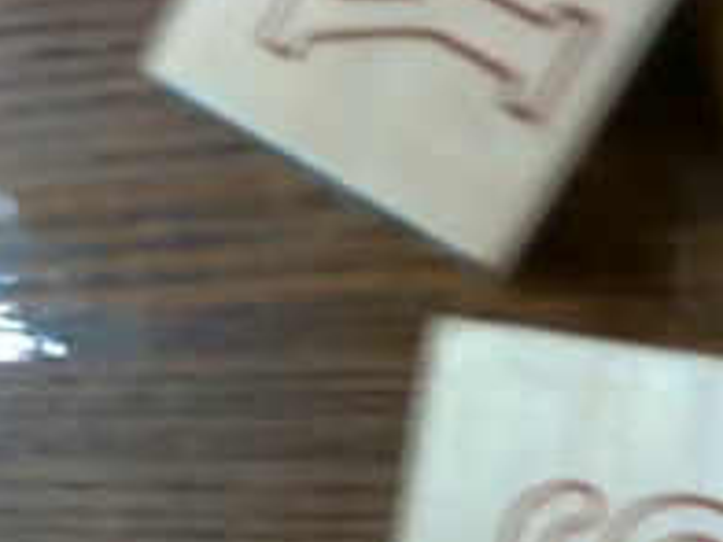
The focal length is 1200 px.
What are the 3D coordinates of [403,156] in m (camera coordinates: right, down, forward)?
(0.003, -0.008, 0.085)

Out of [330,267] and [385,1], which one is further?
[330,267]

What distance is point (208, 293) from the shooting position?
0.384ft

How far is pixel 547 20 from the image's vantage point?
3.29 inches

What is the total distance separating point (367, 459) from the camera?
0.376 ft

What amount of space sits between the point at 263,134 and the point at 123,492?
0.05m

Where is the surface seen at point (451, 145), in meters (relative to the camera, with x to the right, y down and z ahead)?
(0.006, -0.008, 0.084)

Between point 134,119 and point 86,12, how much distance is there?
1.2 cm

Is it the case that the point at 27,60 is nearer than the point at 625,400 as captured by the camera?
No

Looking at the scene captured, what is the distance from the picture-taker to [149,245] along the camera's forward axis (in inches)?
4.64

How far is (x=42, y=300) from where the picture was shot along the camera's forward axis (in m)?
0.12

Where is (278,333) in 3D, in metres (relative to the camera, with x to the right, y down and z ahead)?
(-0.008, 0.006, 0.116)

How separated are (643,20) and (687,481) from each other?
0.03 metres

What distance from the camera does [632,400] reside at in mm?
83

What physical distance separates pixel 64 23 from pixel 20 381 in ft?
0.12

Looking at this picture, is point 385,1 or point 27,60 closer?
point 385,1

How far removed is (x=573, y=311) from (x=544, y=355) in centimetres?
2.9

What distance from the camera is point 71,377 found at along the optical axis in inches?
4.66

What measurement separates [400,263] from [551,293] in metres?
0.01

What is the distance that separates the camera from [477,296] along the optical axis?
11.4 centimetres

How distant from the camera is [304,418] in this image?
0.378ft
